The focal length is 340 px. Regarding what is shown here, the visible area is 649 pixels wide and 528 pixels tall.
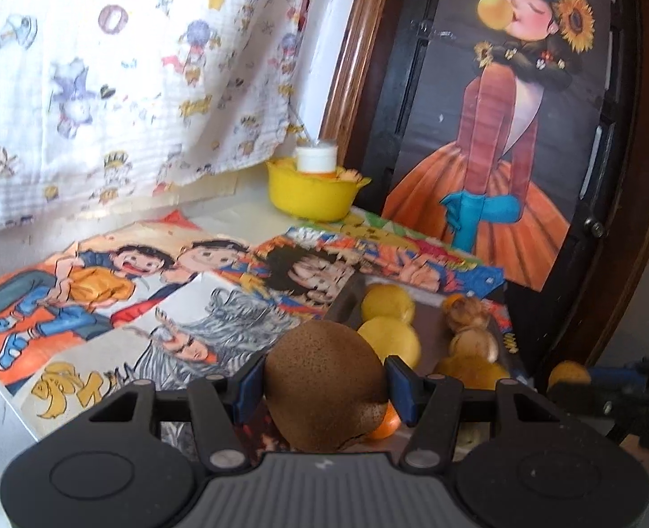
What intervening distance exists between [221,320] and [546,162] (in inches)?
39.63

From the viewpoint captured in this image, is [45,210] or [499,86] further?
[499,86]

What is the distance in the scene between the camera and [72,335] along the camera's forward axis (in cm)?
20.2

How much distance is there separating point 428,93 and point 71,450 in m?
1.046

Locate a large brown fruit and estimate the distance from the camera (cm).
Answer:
(324, 400), 12.4 cm

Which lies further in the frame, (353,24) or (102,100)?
(353,24)

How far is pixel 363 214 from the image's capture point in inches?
30.89

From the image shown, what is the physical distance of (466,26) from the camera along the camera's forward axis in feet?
2.482

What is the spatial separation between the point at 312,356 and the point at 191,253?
1.071ft

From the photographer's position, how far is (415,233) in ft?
2.493

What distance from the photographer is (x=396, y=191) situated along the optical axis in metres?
0.986

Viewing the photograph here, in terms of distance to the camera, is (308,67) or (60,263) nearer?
(60,263)

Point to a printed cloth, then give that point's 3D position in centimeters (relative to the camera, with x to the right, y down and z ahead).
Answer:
(98, 82), at (-21.1, -17.4, 22.4)

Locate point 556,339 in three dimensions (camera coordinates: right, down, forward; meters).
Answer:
(0.825, 0.258, 0.953)

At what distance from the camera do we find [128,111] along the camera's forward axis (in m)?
0.272

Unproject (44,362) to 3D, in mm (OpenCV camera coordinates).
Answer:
(-196, 65, 163)

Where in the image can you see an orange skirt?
(431, 180)

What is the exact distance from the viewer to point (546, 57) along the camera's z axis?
712mm

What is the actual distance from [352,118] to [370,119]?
22.3 centimetres

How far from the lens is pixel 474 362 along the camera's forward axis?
0.235 m
